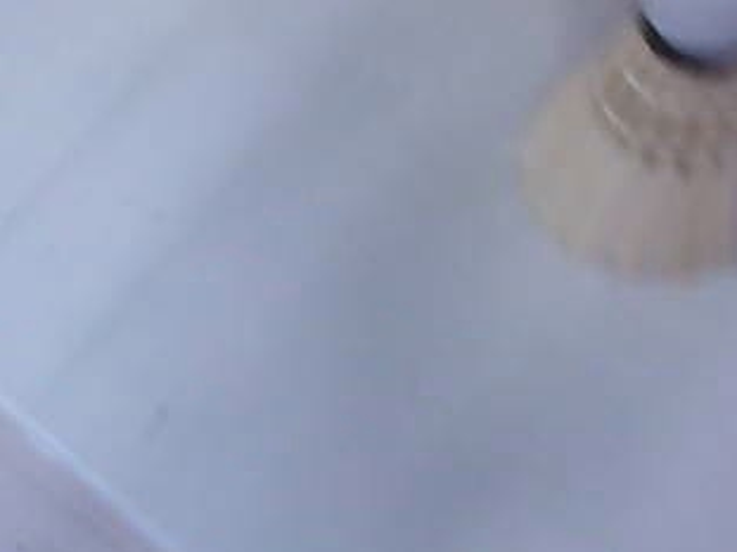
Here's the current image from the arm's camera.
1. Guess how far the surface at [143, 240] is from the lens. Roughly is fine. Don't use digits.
two hundred eighty-six millimetres
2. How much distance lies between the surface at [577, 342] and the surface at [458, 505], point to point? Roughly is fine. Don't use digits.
fifty-one millimetres
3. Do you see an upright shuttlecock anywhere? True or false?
true
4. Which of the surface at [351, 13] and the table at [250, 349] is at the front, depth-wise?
the table at [250, 349]
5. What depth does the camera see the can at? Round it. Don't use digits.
not in view
